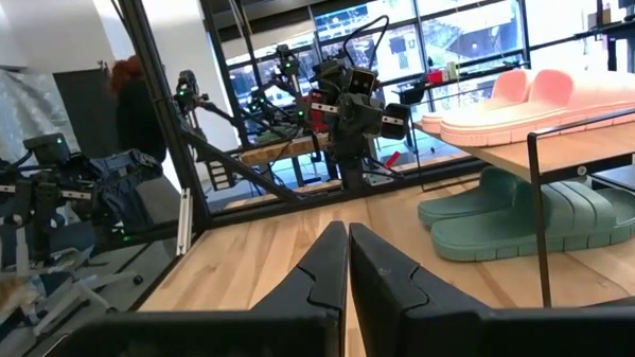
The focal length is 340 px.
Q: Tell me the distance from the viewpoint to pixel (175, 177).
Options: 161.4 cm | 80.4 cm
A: 80.4 cm
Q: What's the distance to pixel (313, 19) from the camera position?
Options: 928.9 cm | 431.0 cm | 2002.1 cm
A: 431.0 cm
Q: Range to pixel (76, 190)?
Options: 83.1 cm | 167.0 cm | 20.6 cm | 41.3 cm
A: 83.1 cm
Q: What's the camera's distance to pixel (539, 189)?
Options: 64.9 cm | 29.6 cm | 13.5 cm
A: 29.6 cm
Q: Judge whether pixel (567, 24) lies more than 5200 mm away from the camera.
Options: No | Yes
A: No
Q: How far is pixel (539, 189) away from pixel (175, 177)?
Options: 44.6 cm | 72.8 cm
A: 72.8 cm
